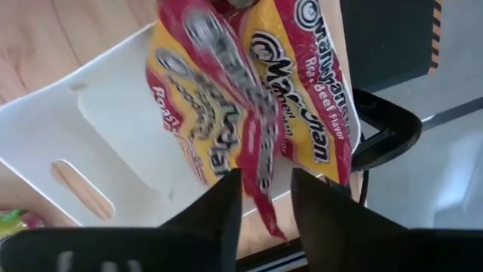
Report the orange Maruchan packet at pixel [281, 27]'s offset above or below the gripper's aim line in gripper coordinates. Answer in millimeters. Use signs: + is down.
-64

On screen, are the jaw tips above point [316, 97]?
No.

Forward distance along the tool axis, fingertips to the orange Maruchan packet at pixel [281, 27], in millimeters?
23

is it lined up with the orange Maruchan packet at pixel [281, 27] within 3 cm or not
No.

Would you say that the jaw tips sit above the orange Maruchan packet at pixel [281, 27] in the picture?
No.

